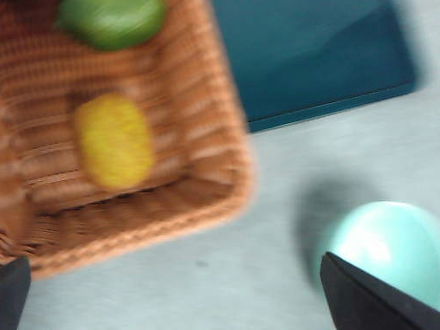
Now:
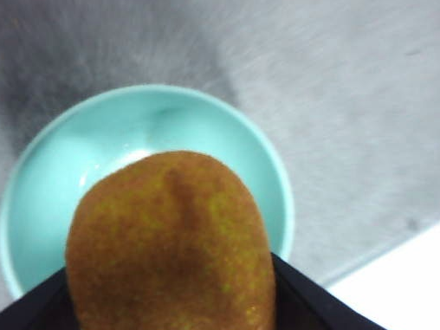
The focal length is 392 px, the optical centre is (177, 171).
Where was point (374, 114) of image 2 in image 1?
out of view
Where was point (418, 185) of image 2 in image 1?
out of view
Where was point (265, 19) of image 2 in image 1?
[416, 184]
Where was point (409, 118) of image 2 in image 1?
out of view
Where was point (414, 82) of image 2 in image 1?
out of view
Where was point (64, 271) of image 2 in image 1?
on the gripper
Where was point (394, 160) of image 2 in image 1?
out of view
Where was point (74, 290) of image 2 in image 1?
on the gripper
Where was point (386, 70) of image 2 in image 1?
out of view
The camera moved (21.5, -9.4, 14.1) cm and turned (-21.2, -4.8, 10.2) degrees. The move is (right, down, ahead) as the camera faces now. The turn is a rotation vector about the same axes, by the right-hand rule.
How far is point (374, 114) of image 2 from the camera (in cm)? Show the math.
Same point in image 1: out of view, so can't triangulate
Estimated depth ≈ 23.7 cm
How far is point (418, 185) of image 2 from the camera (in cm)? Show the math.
Same point in image 1: out of view, so can't triangulate
Estimated depth ≈ 25.2 cm
